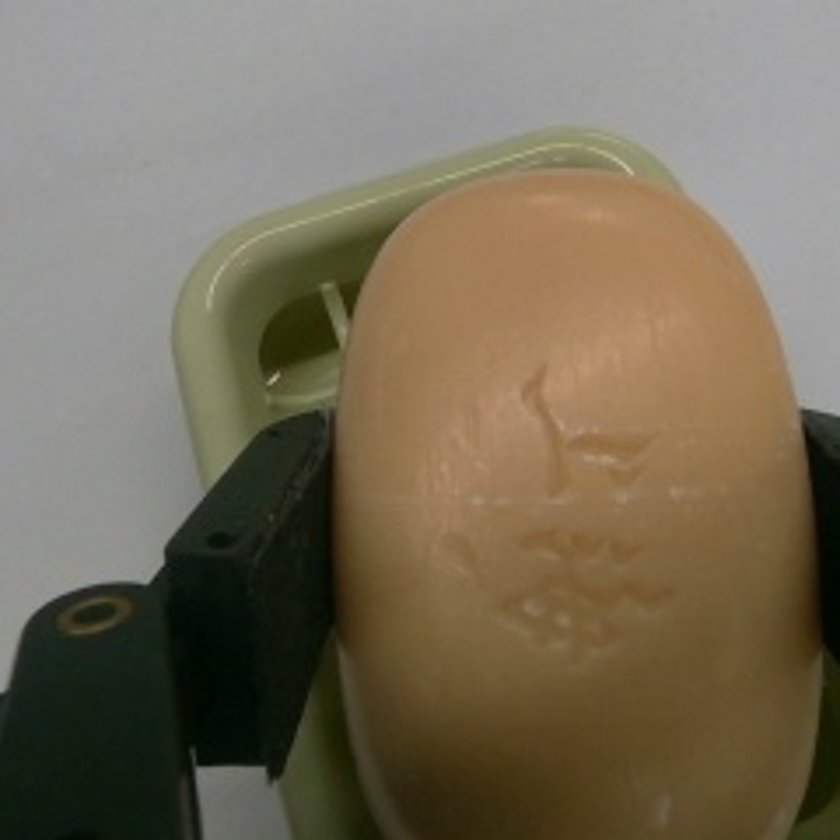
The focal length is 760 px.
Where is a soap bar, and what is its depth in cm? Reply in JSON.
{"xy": [579, 568], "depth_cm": 7.2}
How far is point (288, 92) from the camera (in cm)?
16.6
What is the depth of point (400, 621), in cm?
7.4
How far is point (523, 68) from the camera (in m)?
0.17
